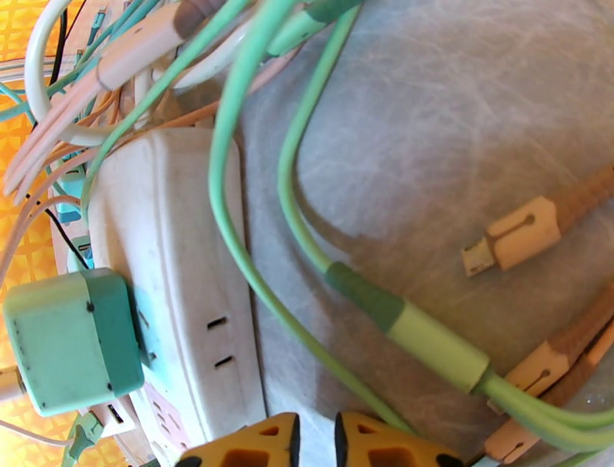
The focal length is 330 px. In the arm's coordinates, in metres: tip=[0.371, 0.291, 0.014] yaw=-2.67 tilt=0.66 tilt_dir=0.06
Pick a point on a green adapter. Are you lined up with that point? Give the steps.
Green adapter: at (69, 323)
Going straight down, the gripper lands at: (331, 405)
Offset right in the image ≈ -0.055 m
Offset up in the image ≈ 0.031 m
Image right, in the arm's axes = (cos(yaw), sin(yaw)) = (cos(-2.67), sin(-2.67)) = (-0.891, -0.454)
Image up, in the arm's axes = (-sin(yaw), cos(yaw)) = (0.454, -0.891)
Move = offset right * image right + offset up * image up = -0.055 * (-0.891, -0.454) + 0.031 * (0.454, -0.891) = (0.063, -0.003) m
New position = tip + move = (0.371, 0.291) + (0.063, -0.003) = (0.434, 0.288) m
Distance to move = sqrt(0.063^2 + (-0.003)^2) = 0.063 m
Lined up (within 0.02 m)? 0.063 >= 0.02, so no
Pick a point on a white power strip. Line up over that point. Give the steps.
White power strip: at (154, 232)
Going straight down, the gripper lands at: (331, 405)
Offset right in the image ≈ -0.032 m
Offset up in the image ≈ 0.056 m
Image right, in the arm's axes = (cos(yaw), sin(yaw)) = (cos(-2.67), sin(-2.67)) = (-0.891, -0.454)
Image up, in the arm's axes = (-sin(yaw), cos(yaw)) = (0.454, -0.891)
Move = offset right * image right + offset up * image up = -0.032 * (-0.891, -0.454) + 0.056 * (0.454, -0.891) = (0.054, -0.035) m
New position = tip + move = (0.371, 0.291) + (0.054, -0.035) = (0.425, 0.256) m
Distance to move = sqrt(0.054^2 + (-0.035)^2) = 0.064 m
Lined up before the move (within 0.02 m)? 0.064 >= 0.02, so no
